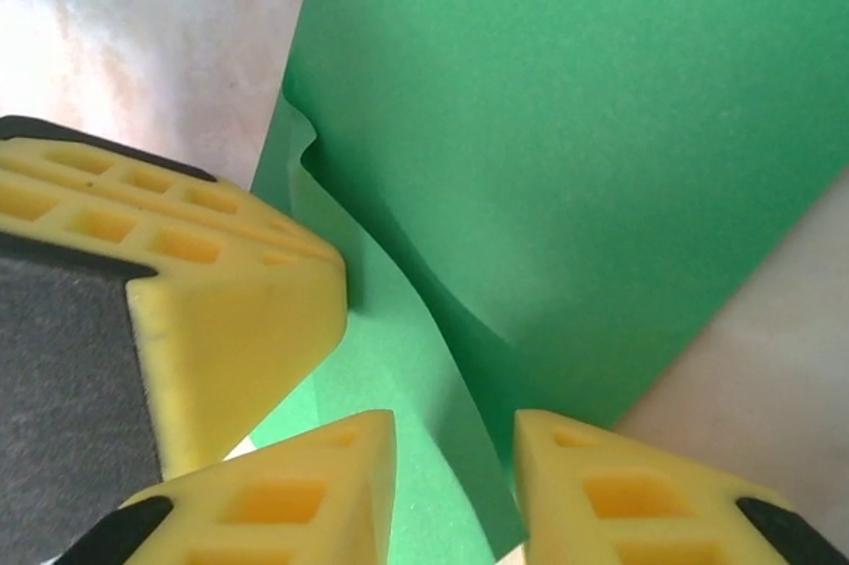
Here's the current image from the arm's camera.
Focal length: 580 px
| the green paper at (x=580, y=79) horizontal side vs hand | right |
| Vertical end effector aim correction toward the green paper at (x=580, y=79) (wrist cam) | up |
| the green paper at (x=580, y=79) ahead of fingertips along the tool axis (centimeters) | 1.3 |
